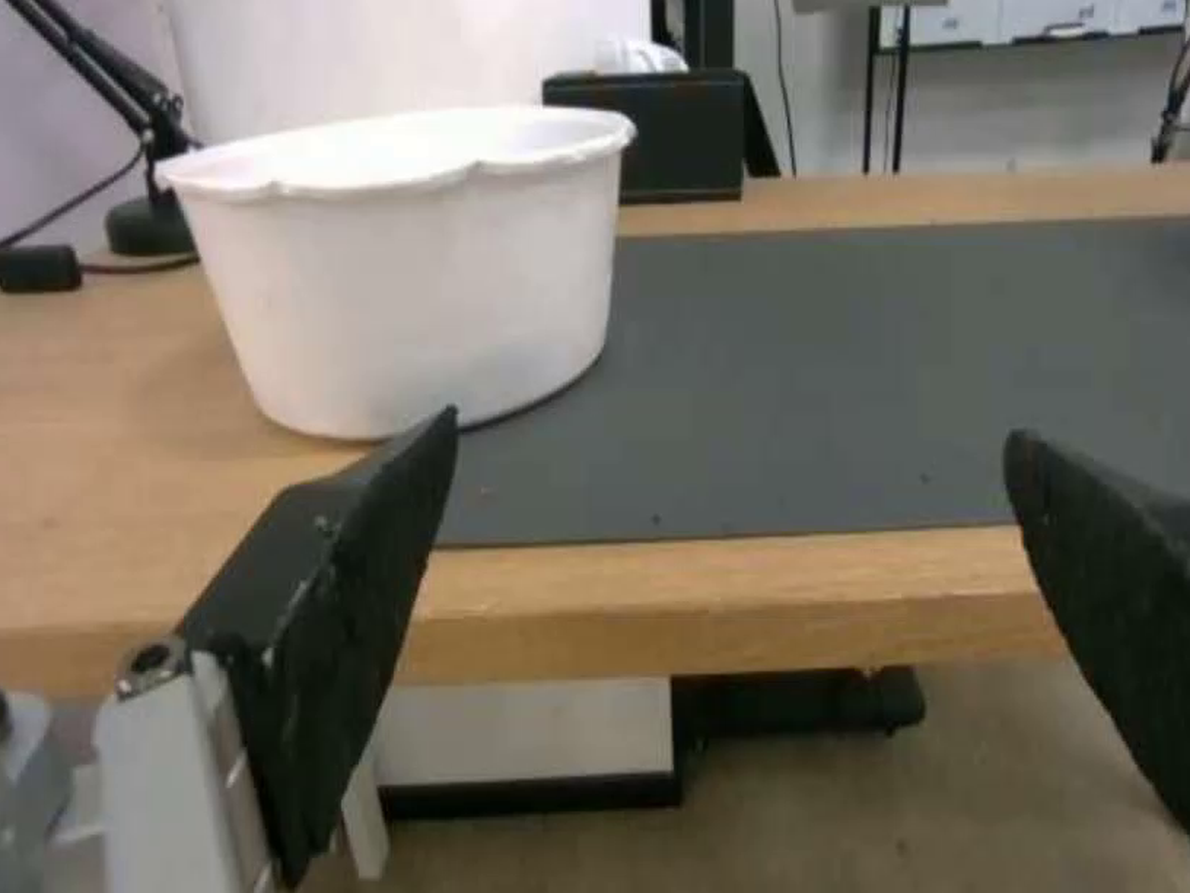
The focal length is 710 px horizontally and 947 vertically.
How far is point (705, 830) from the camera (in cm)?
114.5
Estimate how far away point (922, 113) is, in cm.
290.5
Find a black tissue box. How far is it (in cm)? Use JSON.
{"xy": [686, 152], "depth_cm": 72.2}
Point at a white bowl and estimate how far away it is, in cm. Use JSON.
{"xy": [409, 264], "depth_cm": 29.7}
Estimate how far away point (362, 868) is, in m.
1.105
